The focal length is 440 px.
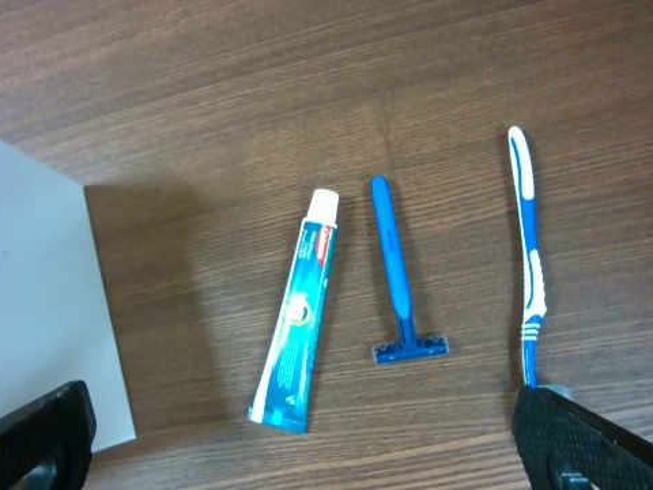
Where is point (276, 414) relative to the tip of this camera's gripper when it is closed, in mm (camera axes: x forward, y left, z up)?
(161, 26, -64)

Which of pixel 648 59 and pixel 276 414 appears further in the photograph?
pixel 648 59

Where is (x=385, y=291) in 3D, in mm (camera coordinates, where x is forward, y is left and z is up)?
(272, -36, -29)

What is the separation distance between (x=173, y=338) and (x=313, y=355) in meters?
0.095

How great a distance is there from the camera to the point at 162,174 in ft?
1.031

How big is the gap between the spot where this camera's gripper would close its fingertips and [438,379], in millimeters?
179

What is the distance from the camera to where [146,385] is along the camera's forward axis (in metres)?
0.279

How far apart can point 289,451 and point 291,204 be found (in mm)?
152

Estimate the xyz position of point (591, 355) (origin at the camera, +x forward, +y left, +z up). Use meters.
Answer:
(0.247, -0.147, -0.061)

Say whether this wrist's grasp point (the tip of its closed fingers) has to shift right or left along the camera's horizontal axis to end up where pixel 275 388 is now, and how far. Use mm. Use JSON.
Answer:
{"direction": "left", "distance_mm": 27}

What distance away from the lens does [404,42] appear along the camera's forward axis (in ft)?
1.022

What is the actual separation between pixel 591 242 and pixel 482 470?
0.144m

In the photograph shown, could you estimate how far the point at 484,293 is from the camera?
10.36 inches

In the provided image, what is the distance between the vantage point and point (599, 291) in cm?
25.5

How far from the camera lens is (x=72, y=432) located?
84 mm

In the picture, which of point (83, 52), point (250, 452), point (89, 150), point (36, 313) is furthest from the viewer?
point (83, 52)

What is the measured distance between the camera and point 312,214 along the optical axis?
0.270 meters

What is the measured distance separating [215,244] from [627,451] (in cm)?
26.0

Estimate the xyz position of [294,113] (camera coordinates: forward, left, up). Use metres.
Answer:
(0.311, 0.023, 0.093)

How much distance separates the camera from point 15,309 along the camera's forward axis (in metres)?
0.223

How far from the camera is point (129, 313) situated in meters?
0.292

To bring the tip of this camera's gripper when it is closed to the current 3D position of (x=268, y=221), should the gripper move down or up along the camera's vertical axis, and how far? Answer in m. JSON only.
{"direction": "up", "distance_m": 0.050}

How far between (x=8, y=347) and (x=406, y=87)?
0.280 metres

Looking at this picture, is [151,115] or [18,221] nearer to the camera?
[18,221]

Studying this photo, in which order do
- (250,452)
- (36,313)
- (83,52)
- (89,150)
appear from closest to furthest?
(36,313) → (250,452) → (89,150) → (83,52)

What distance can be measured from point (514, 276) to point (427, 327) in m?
0.059

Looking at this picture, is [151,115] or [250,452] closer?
[250,452]
